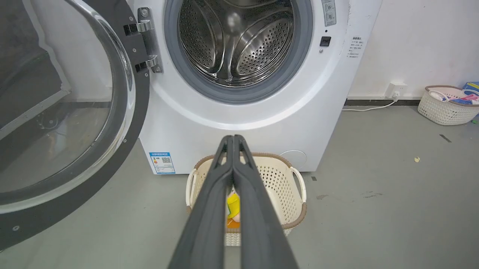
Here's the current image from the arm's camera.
**Horizontal direction for moving the sticker to the basket @ (x=277, y=170)? (left/right)**
right

**In terms of width, is the sticker smaller than 0.03 metres? Write 1 for yes and 0 for no.**
0

